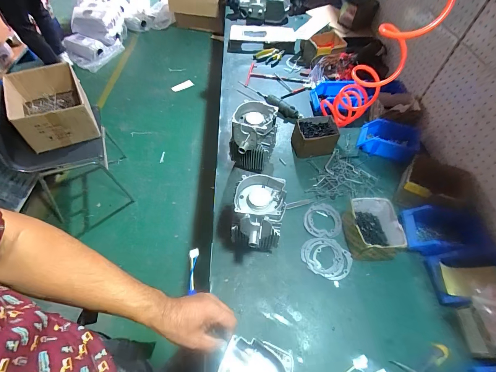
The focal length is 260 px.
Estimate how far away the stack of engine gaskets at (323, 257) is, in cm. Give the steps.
Opposite edges: (301, 259), (352, 259)
Physical span ≈ 14.1 cm
Apparent span = 352 - 301 = 51 px
Depth = focal length * physical span / apparent span = 260 * 14.1 / 51 = 71.9 cm
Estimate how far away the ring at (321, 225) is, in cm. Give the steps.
Opposite edges: (302, 220), (341, 220)
Physical span ≈ 11.6 cm
Apparent span = 341 - 302 = 39 px
Depth = focal length * physical span / apparent span = 260 * 11.6 / 39 = 77.3 cm
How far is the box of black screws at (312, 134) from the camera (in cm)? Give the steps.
Opposite edges: (291, 137), (339, 137)
Physical span ≈ 17.4 cm
Apparent span = 339 - 291 = 48 px
Depth = focal length * physical span / apparent span = 260 * 17.4 / 48 = 94.2 cm
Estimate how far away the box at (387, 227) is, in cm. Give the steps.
Opposite edges: (343, 232), (404, 232)
Physical span ≈ 16.9 cm
Apparent span = 404 - 343 = 61 px
Depth = focal length * physical span / apparent span = 260 * 16.9 / 61 = 72.0 cm
